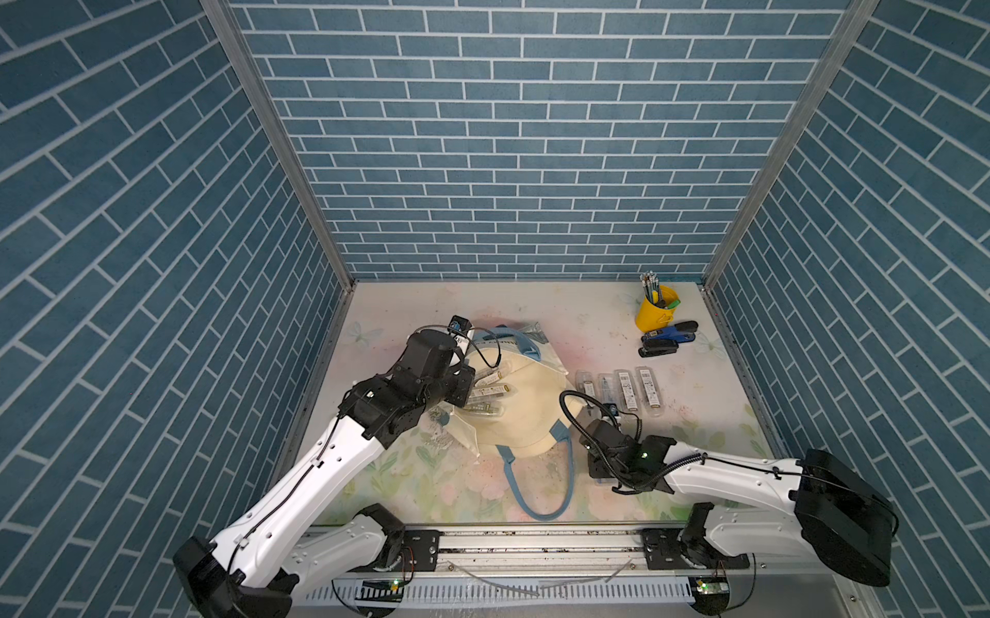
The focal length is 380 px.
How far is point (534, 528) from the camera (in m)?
0.781
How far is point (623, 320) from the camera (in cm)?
115.4
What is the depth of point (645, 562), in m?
0.741
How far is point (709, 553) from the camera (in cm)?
65.7
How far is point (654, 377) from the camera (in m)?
1.006
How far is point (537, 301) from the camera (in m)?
1.202
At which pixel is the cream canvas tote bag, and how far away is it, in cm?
(542, 411), 92.3 cm
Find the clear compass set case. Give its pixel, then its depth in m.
(584, 380), 0.993 m
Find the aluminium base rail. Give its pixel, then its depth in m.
(342, 573), 0.723 m
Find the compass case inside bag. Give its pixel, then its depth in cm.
(479, 392), 93.3 cm
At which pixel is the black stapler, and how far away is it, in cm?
(651, 346), 103.5 cm
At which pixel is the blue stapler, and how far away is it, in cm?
(686, 330), 107.6 cm
